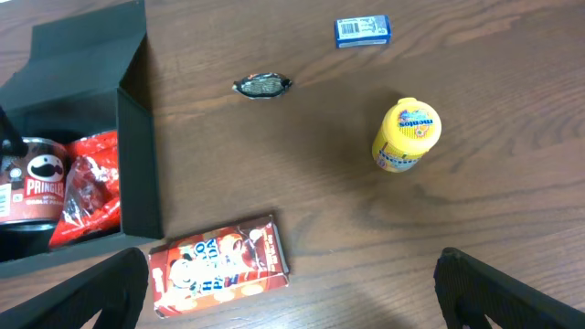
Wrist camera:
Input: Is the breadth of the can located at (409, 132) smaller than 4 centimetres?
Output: no
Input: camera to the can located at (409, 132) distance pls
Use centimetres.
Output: 29.2 centimetres
